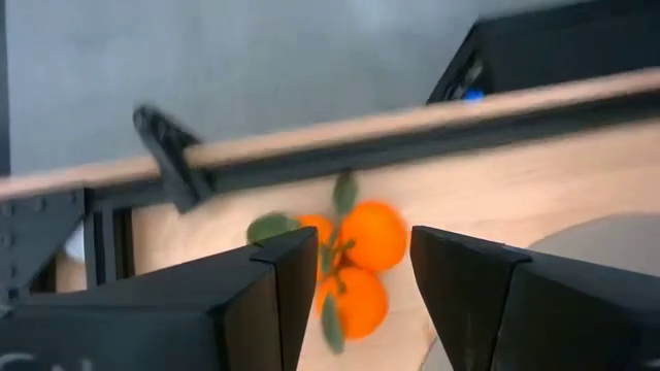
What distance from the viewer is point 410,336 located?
0.749ft

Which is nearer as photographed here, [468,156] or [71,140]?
[468,156]

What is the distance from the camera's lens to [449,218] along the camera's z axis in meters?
0.25

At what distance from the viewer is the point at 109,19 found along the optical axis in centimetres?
115.9

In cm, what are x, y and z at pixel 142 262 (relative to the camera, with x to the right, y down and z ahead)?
(-13.9, 5.4, 24.2)

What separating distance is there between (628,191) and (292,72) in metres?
0.98

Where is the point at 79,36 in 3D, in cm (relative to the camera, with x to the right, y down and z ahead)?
(-87.8, -52.8, 114.5)

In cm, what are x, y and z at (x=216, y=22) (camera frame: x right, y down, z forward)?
(-40.2, -57.3, 113.9)

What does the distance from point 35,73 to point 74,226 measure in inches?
49.72

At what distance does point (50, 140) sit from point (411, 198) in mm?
1259

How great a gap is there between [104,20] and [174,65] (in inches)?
13.07

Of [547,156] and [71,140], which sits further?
[71,140]

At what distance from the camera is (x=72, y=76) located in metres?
1.11

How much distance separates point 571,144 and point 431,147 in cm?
11.2

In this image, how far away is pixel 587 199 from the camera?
0.25m

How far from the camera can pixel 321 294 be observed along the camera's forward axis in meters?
0.22

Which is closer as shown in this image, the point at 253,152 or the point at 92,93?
the point at 253,152

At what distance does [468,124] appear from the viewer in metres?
0.26

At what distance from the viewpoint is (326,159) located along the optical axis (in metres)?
0.26

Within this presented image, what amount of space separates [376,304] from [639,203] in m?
0.22

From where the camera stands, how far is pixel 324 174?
25.5 centimetres
